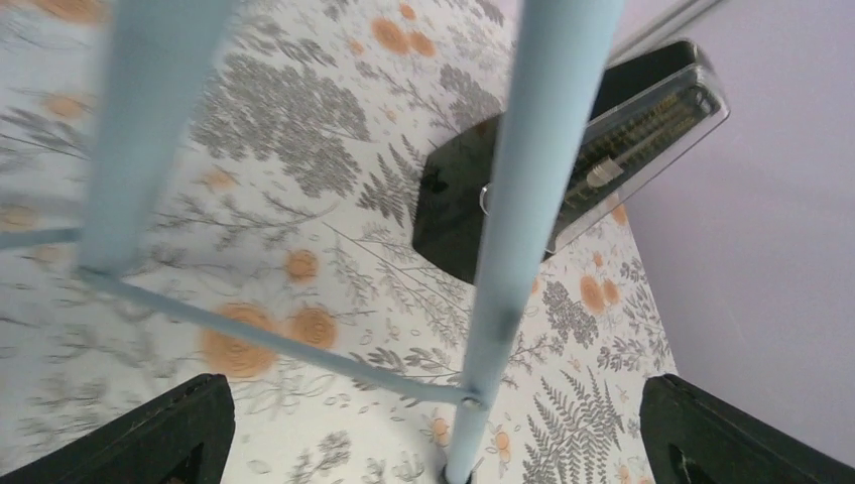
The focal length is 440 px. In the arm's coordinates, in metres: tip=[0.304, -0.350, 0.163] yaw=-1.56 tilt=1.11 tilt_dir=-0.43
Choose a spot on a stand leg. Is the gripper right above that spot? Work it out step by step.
Stand leg: at (568, 25)
Spot straight below the gripper: (221, 443)
Gap right in the picture ≈ -0.027 m, ignoring height (the point only appears right of the landing spot because of the viewpoint)
Gap up in the picture ≈ 0.037 m
Picture right, in the arm's axes = (cos(yaw), sin(yaw)) = (cos(-1.56), sin(-1.56)) = (0.011, -1.000)
Picture up, in the arm's axes = (-sin(yaw), cos(yaw)) = (1.000, 0.011)
Move = gap right × picture right + gap up × picture up = -0.027 × (0.011, -1.000) + 0.037 × (1.000, 0.011) = (0.037, 0.027) m
Goal = tip + move = (0.304, -0.350) + (0.037, 0.027) = (0.341, -0.323) m
Distance to move = √(0.037² + 0.027²) = 0.046 m
Lined up (within 0.02 m)? 0.046 ≥ 0.02, so no
